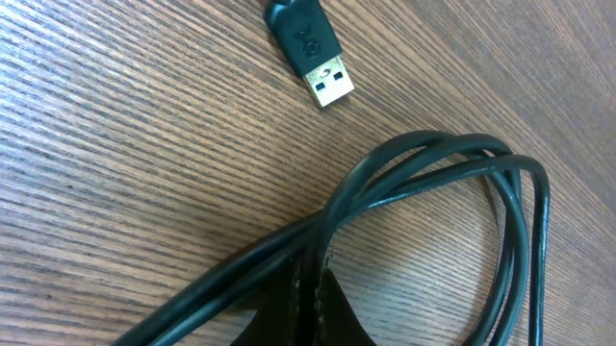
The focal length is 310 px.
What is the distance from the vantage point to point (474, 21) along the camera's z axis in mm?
138

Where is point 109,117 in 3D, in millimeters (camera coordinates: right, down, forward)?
(-49, -14, 76)

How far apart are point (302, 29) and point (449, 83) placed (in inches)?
2.94

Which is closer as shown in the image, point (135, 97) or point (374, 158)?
point (135, 97)

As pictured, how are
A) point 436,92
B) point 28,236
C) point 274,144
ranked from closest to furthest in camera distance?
point 28,236 → point 274,144 → point 436,92

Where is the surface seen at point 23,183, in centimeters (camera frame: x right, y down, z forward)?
(-6.3, 0.2, 6.9)

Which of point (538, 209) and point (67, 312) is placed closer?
point (67, 312)

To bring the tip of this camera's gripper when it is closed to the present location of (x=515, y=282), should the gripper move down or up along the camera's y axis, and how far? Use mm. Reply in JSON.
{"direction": "down", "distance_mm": 20}

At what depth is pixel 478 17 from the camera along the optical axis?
0.457 feet

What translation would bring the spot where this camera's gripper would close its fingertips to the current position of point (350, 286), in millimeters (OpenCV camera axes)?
(16, 7, 18)

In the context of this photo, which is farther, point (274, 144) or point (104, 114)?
point (274, 144)

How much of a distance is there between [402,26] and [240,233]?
0.316 feet

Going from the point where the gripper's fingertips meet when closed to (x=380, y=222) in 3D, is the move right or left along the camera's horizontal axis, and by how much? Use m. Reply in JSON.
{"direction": "right", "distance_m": 0.028}

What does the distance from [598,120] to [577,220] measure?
67 millimetres

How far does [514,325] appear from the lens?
0.154 meters

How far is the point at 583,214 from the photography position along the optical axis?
7.77 inches

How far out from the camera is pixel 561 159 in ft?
0.593

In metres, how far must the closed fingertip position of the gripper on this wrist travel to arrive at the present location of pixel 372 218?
0.037

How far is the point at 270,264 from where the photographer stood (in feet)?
0.296

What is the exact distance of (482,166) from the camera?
12.2cm

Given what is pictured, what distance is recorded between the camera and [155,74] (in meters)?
0.080

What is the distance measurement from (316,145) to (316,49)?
3.0cm

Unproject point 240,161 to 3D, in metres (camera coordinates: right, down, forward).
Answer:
(-0.020, -0.004, 0.092)

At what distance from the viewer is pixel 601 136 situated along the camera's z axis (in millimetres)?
204

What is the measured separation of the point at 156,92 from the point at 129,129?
1.2 cm

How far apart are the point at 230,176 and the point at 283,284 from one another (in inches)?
1.33

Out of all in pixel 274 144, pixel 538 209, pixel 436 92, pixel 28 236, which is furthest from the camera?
pixel 538 209
